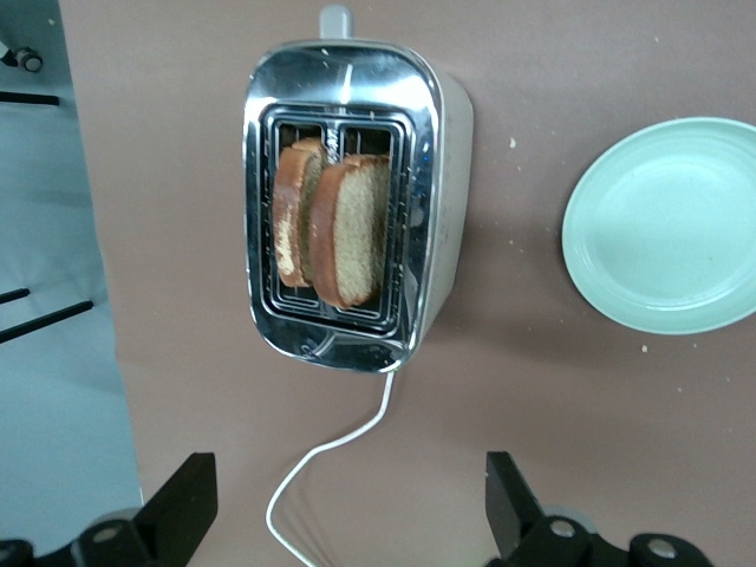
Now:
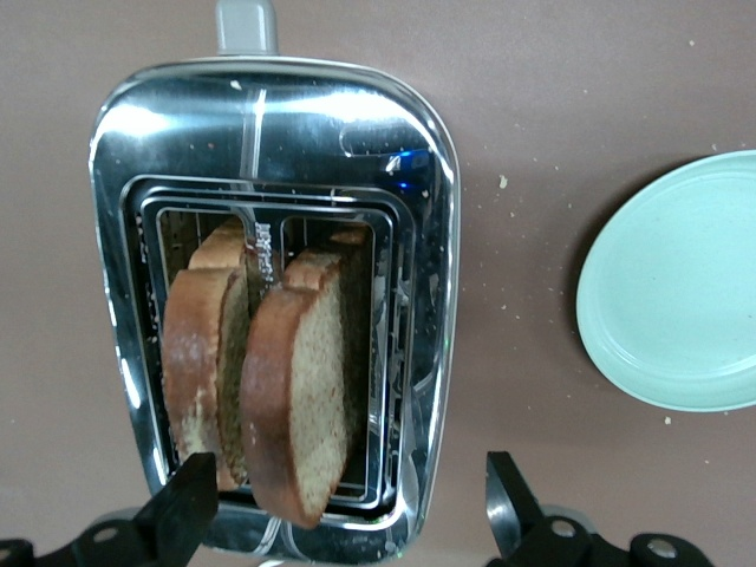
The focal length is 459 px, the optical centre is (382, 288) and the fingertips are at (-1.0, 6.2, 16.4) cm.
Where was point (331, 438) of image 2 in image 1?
[360, 265]
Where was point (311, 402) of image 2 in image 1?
[348, 227]
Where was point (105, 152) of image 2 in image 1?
[254, 89]
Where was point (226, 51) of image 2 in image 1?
[323, 40]
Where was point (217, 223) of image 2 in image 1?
[308, 135]
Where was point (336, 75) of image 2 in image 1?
[377, 46]
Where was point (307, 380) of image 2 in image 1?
[347, 213]
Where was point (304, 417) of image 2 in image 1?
[342, 232]
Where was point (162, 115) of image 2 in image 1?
[286, 68]
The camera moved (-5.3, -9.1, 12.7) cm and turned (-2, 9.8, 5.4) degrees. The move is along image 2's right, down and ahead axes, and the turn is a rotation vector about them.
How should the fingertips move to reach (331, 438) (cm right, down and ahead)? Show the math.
Match in image 1: (360, 265)
Lens distortion: small
Corrected for the turn = (360, 265) rotated by (2, -9.8, -5.4) degrees = (277, 254)
Shift in y = 254 - 438 = -184 px
Pixels from centre = 254 - 288 = -34 px
Depth = (focal length · move down - pixels from centre · move ahead) / shift = (459 · (-9.1) - (-34) · 12.7) / (-184) = (-4176.9 - (-431.8)) / (-184) = -3745.1 / (-184) = 20.4 cm
Right of the camera = (x - centre x) · depth / focal length = (331 - 382) · 20.4 / 459 = -2.3 cm
Down from the camera = (y - centre y) · depth / focal length = (438 - 288) · 20.4 / 459 = 6.7 cm
Offset = (right, down, depth) - fingertips = (-2.3, 6.7, 20.4) - (-1.0, 6.2, 16.4) = (-1.3, 0.5, 4.0) cm
Between the fingers? no
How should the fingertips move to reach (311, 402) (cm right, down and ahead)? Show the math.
Match in image 1: (348, 227)
Lens distortion: small
Corrected for the turn = (348, 227) rotated by (2, -9.8, -5.4) degrees = (260, 216)
Shift in y = 216 - 402 = -186 px
Pixels from centre = 216 - 288 = -72 px
Depth = (focal length · move down - pixels from centre · move ahead) / shift = (459 · (-9.1) - (-72) · 12.7) / (-186) = (-4176.9 - (-914.4)) / (-186) = -3262.5 / (-186) = 17.5 cm
Right of the camera = (x - centre x) · depth / focal length = (311 - 382) · 17.5 / 459 = -2.7 cm
Down from the camera = (y - centre y) · depth / focal length = (402 - 288) · 17.5 / 459 = 4.3 cm
Offset = (right, down, depth) - fingertips = (-2.7, 4.3, 17.5) - (-1.0, 6.2, 16.4) = (-1.7, -1.9, 1.1) cm
Between the fingers? maybe
